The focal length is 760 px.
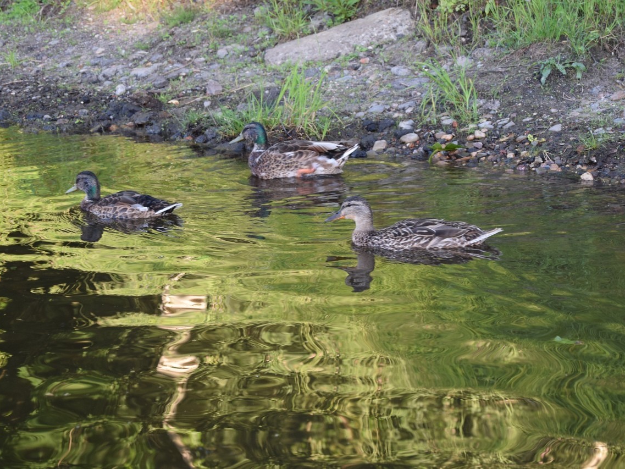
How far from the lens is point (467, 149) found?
10.6 metres

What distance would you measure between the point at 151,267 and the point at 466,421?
3432 mm

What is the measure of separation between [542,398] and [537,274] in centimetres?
191

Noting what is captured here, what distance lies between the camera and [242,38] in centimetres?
1524

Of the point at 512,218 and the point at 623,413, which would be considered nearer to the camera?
the point at 623,413

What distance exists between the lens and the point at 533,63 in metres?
11.8

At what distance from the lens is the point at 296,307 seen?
18.2 ft

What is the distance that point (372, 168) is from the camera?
33.7 feet

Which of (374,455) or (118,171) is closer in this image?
(374,455)

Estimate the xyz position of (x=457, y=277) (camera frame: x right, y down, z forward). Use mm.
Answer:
(1166, 349, 6109)

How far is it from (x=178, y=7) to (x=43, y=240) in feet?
35.1

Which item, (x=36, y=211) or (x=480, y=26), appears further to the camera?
(x=480, y=26)

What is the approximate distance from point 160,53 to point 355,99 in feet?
17.1

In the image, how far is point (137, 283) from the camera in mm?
6152

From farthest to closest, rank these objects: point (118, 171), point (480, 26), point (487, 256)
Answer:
point (480, 26), point (118, 171), point (487, 256)

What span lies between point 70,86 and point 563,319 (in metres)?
12.4

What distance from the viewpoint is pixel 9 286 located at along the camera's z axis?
20.1ft

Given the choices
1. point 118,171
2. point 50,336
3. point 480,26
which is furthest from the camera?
point 480,26

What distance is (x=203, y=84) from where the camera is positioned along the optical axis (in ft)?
45.5

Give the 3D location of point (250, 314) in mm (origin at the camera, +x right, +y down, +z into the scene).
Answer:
(-444, 574, 5454)

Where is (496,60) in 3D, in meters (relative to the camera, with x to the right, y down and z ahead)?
(2.96, -2.80, 12.25)

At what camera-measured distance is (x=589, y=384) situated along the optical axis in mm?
4331

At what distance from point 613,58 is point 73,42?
460 inches
